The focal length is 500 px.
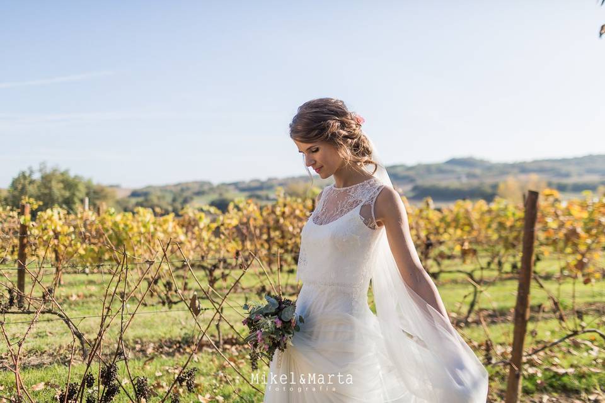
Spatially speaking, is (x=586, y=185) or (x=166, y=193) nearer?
(x=166, y=193)

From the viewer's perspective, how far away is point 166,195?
3628cm

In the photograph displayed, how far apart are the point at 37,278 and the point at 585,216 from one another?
6567mm

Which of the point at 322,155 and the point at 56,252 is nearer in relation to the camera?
the point at 322,155

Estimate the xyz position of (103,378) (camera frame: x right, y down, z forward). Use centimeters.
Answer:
(-122, 108, 308)

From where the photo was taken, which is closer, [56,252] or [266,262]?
[56,252]

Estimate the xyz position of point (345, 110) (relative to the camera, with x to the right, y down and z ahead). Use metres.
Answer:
(0.20, -0.42, 2.35)

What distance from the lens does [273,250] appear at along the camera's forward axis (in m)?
8.69

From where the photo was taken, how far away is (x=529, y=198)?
378 cm

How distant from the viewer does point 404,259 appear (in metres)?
2.01

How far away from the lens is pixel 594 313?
697cm

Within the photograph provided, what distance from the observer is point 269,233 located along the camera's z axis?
8734 millimetres

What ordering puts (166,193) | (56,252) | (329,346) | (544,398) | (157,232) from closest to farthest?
(329,346), (544,398), (56,252), (157,232), (166,193)

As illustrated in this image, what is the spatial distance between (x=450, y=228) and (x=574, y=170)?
69828 millimetres

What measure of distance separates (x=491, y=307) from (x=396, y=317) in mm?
6115

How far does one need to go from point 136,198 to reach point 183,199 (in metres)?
3.49

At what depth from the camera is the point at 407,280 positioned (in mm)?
2041

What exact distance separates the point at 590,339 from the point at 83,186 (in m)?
20.3

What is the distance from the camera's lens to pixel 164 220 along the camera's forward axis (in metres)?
7.50

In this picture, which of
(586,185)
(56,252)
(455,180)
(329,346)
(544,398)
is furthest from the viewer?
(455,180)

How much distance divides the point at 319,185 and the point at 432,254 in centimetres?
2536

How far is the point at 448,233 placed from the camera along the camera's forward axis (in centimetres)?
1038

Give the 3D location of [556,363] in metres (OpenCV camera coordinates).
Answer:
(2.44, 1.56, 4.85)
